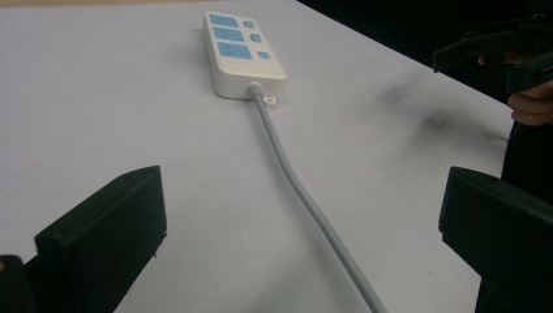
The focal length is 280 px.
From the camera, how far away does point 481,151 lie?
342 mm

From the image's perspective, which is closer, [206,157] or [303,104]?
[206,157]

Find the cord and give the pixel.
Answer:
[307,201]

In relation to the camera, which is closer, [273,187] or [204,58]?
[273,187]

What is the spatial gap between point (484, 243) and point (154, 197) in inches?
3.48

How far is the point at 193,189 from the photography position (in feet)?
0.65

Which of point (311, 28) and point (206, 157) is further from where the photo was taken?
point (311, 28)

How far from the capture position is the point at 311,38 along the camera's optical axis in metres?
0.47

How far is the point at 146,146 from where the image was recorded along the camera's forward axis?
0.21m

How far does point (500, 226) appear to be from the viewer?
0.07m

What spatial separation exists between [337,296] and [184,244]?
9.7cm

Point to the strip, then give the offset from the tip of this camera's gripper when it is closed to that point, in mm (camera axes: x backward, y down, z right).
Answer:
[238, 52], offset (-186, -118, -50)

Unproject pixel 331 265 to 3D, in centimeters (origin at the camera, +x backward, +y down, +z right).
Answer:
(-18.3, 7.0, 3.6)

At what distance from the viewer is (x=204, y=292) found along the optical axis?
0.500 ft

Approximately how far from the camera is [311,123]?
0.29 metres

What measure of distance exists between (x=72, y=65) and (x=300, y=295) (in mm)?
280

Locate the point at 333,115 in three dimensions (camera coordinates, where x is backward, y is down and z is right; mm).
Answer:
(-315, -46, 63)

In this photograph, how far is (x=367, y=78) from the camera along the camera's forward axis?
411mm

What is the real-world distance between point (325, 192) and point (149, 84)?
0.19 metres
